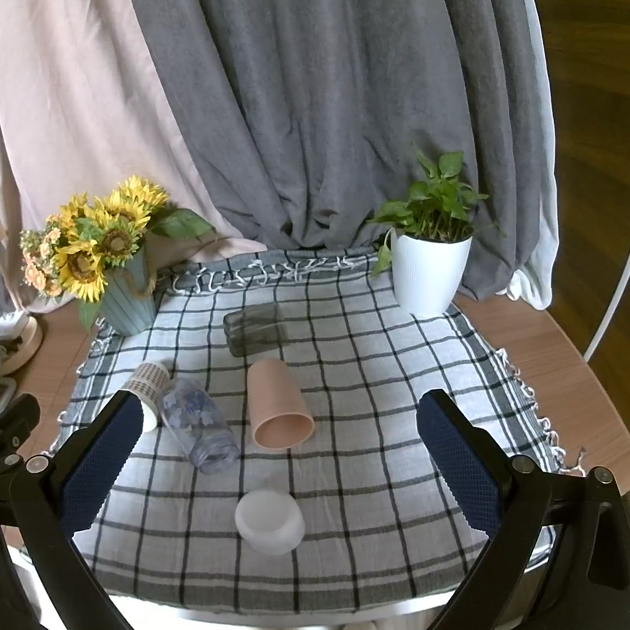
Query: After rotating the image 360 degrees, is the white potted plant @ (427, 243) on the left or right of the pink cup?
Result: right
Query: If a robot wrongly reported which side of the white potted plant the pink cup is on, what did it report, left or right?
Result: right
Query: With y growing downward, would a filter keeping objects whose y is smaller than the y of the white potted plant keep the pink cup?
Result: no
